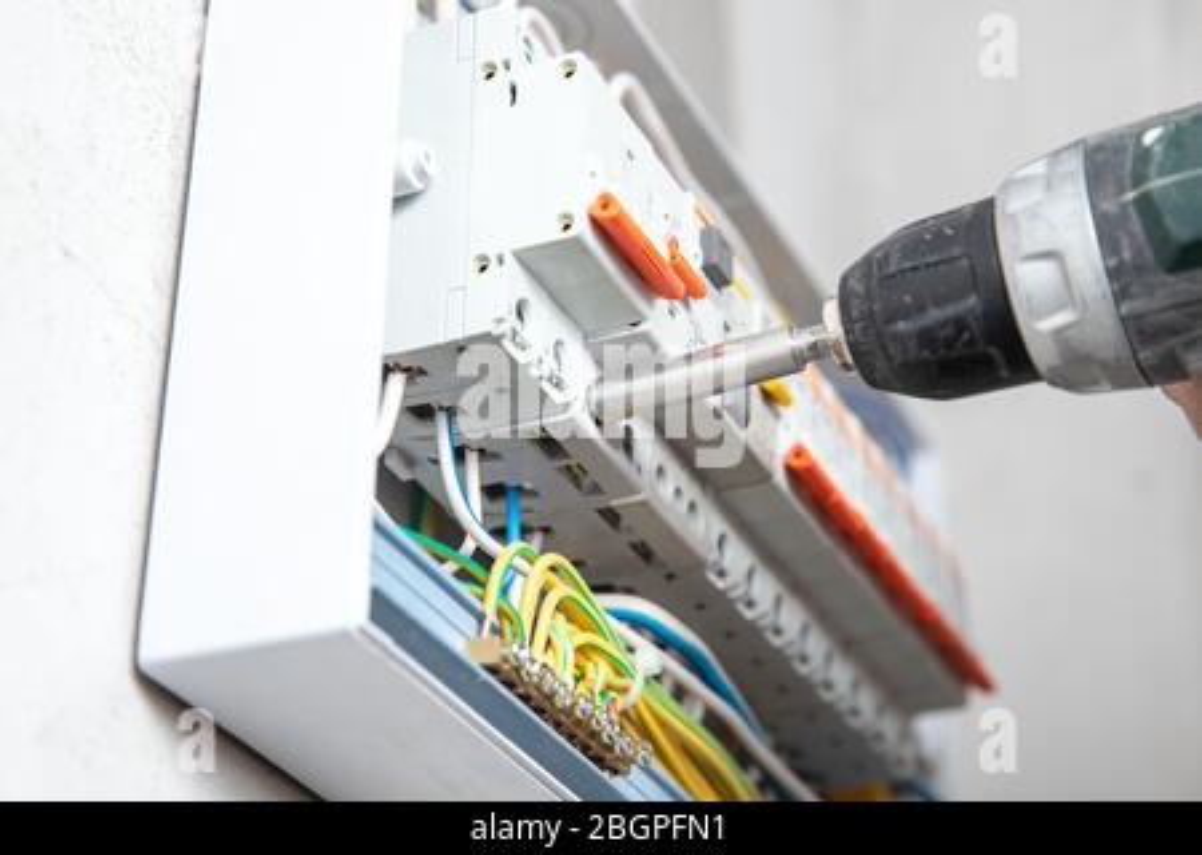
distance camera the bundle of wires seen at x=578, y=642 701 mm.
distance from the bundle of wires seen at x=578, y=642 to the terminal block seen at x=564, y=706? 27 mm.
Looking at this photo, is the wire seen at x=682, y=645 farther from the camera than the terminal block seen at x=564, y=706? Yes.
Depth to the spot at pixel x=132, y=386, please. 673 mm.
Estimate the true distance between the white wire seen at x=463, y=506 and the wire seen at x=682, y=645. 115 mm.
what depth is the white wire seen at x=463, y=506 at 700 mm.
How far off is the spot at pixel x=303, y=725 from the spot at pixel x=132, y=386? 98 mm.
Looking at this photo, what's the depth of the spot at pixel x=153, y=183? 697 mm.
